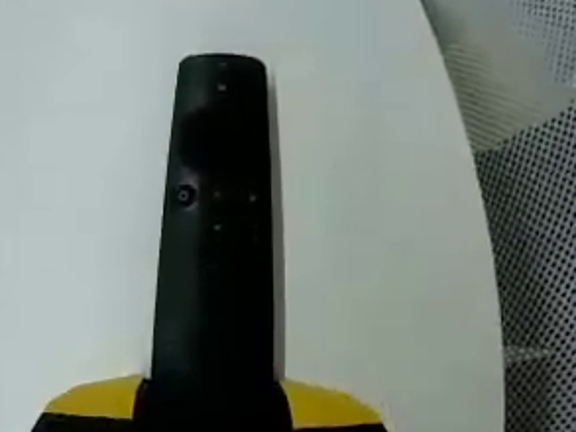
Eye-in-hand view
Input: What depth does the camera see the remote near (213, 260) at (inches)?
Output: 4.9 inches
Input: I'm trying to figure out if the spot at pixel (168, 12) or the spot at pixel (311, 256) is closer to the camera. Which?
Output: the spot at pixel (311, 256)
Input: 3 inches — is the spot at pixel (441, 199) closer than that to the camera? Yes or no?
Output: no
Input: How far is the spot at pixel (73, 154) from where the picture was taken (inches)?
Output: 6.0 inches
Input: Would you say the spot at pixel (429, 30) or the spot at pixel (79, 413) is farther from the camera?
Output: the spot at pixel (429, 30)
